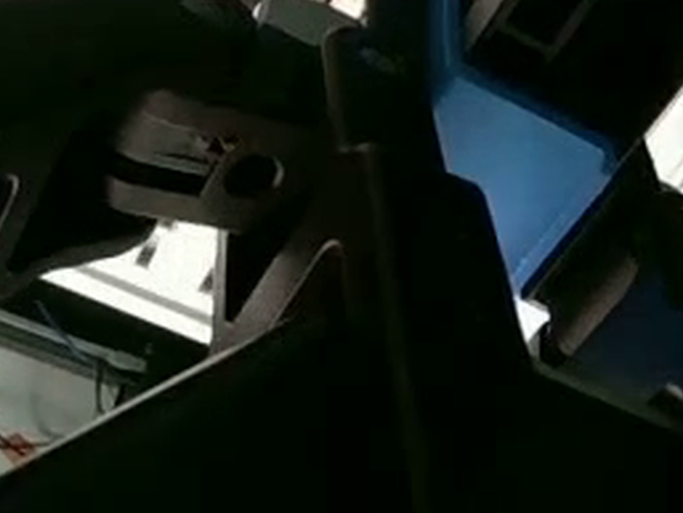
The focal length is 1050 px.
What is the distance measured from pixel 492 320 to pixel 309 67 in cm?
4.1

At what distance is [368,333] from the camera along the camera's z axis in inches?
3.28

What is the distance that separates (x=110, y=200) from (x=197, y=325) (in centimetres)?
54.1

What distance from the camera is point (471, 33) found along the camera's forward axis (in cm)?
12.8

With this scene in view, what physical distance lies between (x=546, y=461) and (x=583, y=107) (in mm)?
62

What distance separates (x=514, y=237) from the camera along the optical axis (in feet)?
0.447

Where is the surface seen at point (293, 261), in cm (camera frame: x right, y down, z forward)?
(-0.4, 0.0, 10.2)

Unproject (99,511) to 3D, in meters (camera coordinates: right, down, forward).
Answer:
(-0.014, 0.015, 0.066)

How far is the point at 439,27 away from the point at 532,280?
35mm

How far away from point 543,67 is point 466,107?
0.011 meters

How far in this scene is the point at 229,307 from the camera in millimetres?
111

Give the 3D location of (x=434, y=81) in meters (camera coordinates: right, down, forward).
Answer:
(0.011, -0.021, 0.125)

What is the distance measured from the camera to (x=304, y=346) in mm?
83

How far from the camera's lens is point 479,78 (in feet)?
0.406

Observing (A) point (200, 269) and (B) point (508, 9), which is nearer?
(B) point (508, 9)

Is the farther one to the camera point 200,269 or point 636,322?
point 200,269

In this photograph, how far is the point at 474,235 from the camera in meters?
0.094

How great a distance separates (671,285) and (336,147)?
1.57 inches

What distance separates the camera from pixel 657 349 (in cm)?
10.8

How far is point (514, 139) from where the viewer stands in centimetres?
12.7
